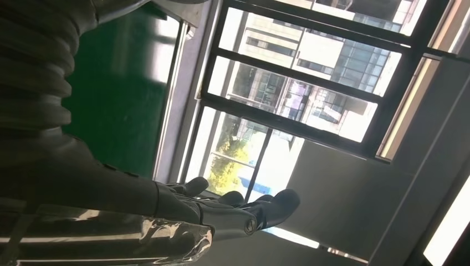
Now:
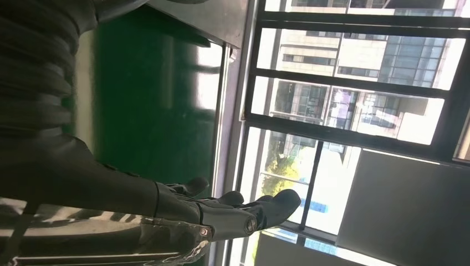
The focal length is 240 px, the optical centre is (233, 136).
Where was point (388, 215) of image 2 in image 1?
[319, 200]
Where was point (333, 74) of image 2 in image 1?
[291, 66]
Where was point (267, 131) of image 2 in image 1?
[222, 113]
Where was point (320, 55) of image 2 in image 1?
[282, 45]
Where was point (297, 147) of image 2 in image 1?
[251, 131]
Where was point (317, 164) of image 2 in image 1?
[265, 149]
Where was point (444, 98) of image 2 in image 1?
[378, 103]
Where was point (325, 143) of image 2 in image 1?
[276, 131]
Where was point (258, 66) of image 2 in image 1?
[220, 45]
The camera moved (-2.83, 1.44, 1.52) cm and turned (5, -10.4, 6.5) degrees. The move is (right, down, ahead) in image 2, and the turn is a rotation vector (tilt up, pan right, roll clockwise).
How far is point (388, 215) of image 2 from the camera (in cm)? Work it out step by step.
Match in image 1: (319, 200)
Lens distortion: small
Without the rotation = (319, 200) rotated by (-5, 10.4, -6.5) degrees = (385, 216)
Shift in x = 385 − 388 = -3 px, too small to triangulate
Estimated depth ≈ 232.0 cm
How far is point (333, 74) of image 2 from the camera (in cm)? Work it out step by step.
Match in image 1: (291, 66)
Lens distortion: small
Without the rotation = (291, 66) rotated by (-5, 10.4, -6.5) degrees = (330, 76)
Shift in x = 330 − 333 = -3 px, too small to triangulate
Estimated depth ≈ 258.2 cm
